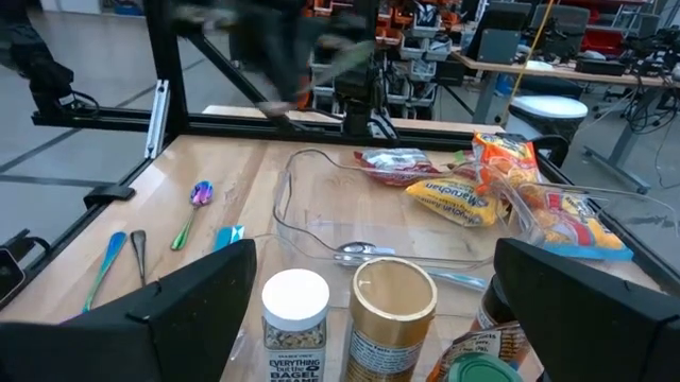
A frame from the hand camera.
- farther from viewpoint pixel 511,330 vs pixel 125,75: pixel 125,75
- distant one of pixel 634,16, pixel 201,356: pixel 634,16
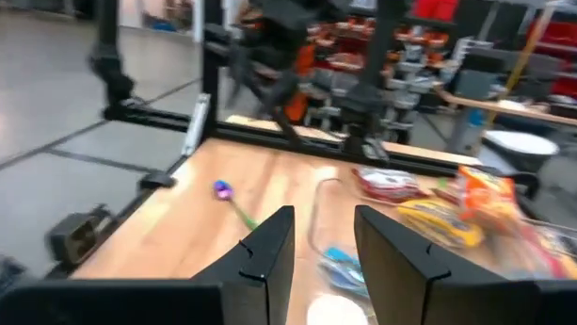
- farther from viewpoint pixel 486,192 vs pixel 54,168: pixel 54,168
- distant one of pixel 351,186, pixel 24,133: pixel 24,133
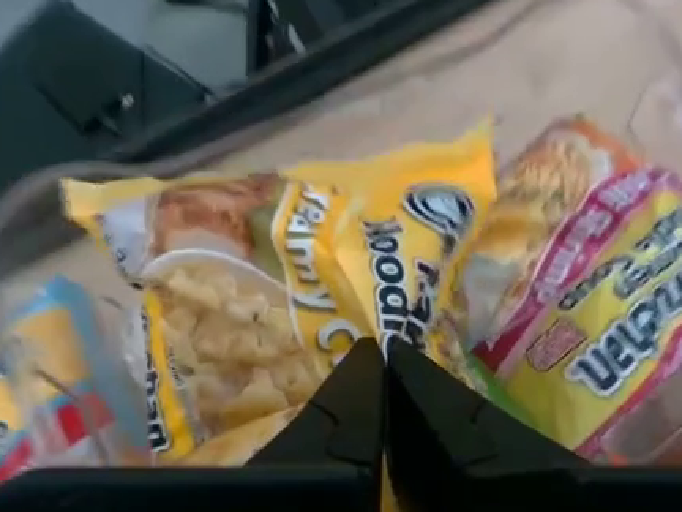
- farther from viewpoint pixel 256,285 vs pixel 535,264: pixel 535,264
- distant one of pixel 63,337, pixel 275,275: pixel 63,337
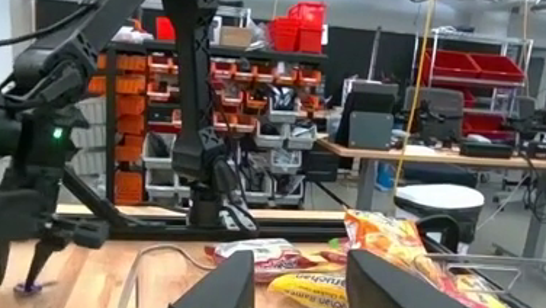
- farther from viewpoint pixel 19,244 vs pixel 479,236: pixel 479,236
- distant one of pixel 388,19, pixel 225,105: pixel 388,19
